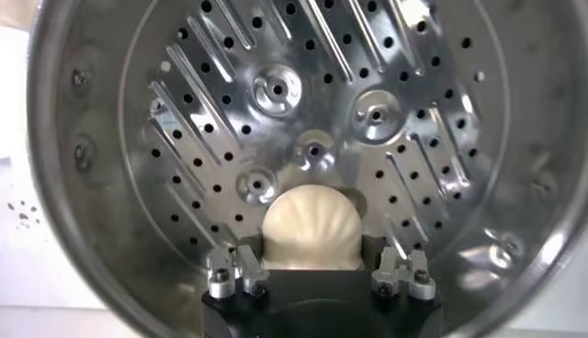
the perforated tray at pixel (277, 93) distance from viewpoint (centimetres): 20.9
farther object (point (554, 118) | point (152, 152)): point (152, 152)
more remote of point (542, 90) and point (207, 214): point (207, 214)
